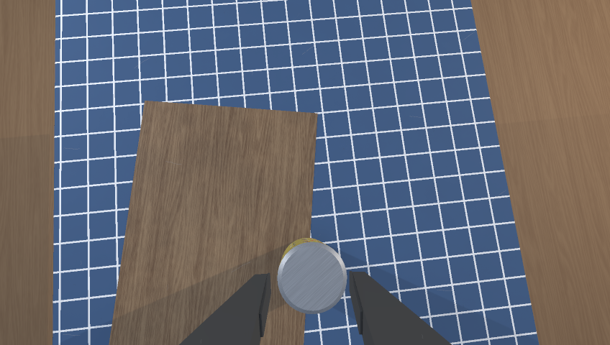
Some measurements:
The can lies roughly 17.8 centimeters from the fingertips.
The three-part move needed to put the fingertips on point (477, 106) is 24.2 centimeters right, 6.6 centimeters up and 35.7 centimeters forward.
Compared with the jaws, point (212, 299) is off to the left.
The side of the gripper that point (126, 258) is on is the left.
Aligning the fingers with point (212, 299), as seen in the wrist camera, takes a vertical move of 17.1 centimeters down.
